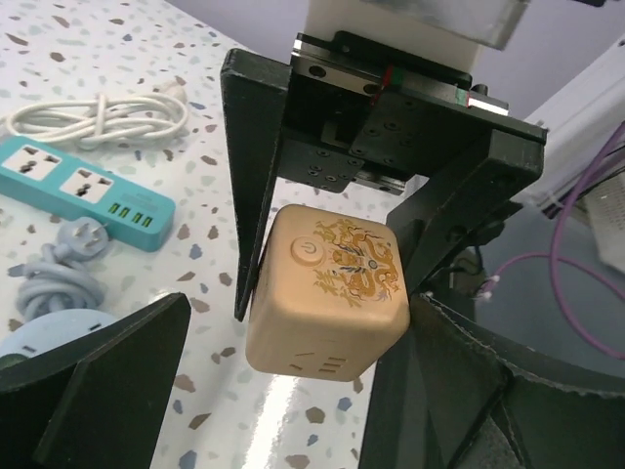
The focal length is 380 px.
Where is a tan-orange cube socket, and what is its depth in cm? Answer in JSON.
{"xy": [328, 312], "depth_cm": 13.7}
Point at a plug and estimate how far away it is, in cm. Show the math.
Position in the image: (83, 236)
Edge pixels: (80, 261), (85, 217)
Span in pixels = √((85 − 80)² + (261 − 217)²) = 44 px
Real span ≈ 3.8 cm
Depth = focal length × real span / span in pixels = 380 × 3.8 / 44 = 32.8 cm
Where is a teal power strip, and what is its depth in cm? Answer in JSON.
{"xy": [42, 176], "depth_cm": 33.8}
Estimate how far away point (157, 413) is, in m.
0.12
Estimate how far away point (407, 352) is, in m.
0.42
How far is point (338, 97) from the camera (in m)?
0.15
